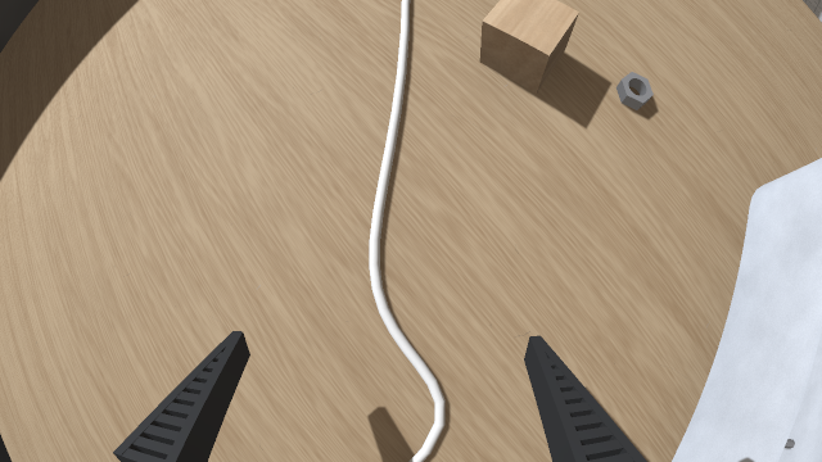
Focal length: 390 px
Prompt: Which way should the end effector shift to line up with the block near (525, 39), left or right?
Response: Right, no doubt.

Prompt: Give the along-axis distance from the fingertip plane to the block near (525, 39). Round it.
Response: 9 cm from the fingertips.

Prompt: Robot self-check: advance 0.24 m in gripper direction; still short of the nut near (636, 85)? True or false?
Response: false

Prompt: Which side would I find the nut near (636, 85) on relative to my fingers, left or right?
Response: Pretty sure it's right.

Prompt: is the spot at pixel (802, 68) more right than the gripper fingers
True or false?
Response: true

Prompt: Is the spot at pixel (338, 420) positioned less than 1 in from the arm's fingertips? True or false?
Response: false

